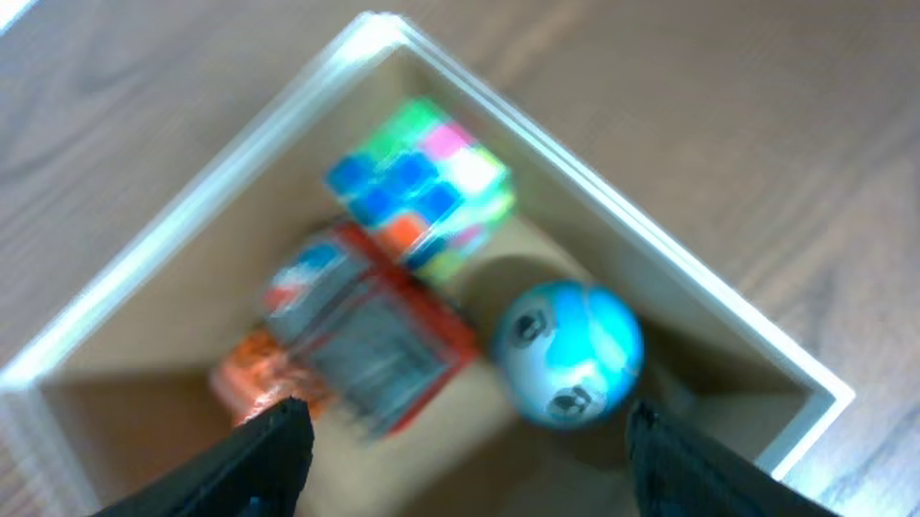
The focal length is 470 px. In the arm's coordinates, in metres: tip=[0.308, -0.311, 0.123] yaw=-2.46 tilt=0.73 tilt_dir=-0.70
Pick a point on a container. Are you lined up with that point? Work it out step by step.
Container: pixel (112, 410)
Where the gripper would land, going straight down: (506, 400)
Gap right in the image ≈ -0.145 m
Gap up in the image ≈ -0.004 m
Image right, in the arm's axes = (cos(yaw), sin(yaw)) = (cos(-2.46), sin(-2.46)) = (-0.777, -0.630)
Image up, in the arm's axes = (-sin(yaw), cos(yaw)) = (0.630, -0.777)
Move = gap right × image right + gap up × image up = -0.145 × (-0.777, -0.630) + (-0.004) × (0.630, -0.777) = (0.110, 0.094) m
Goal = tip + move = (0.308, -0.311) + (0.110, 0.094) = (0.418, -0.217) m
Distance to move = √(0.110² + 0.094²) = 0.145 m
Lined up (within 0.02 m)? 0.145 ≥ 0.02, so no
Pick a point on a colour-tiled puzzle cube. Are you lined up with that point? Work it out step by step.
Colour-tiled puzzle cube: pixel (420, 184)
Where the gripper would land, going straight down: (506, 400)
Gap right in the image ≈ -0.028 m
Gap up in the image ≈ 0.082 m
Image right, in the arm's axes = (cos(yaw), sin(yaw)) = (cos(-2.46), sin(-2.46)) = (-0.777, -0.630)
Image up, in the arm's axes = (-sin(yaw), cos(yaw)) = (0.630, -0.777)
Move = gap right × image right + gap up × image up = -0.028 × (-0.777, -0.630) + 0.082 × (0.630, -0.777) = (0.073, -0.046) m
Goal = tip + move = (0.308, -0.311) + (0.073, -0.046) = (0.381, -0.357) m
Distance to move = √(0.073² + (-0.046)²) = 0.086 m
Lined up (within 0.02 m)? 0.086 ≥ 0.02, so no
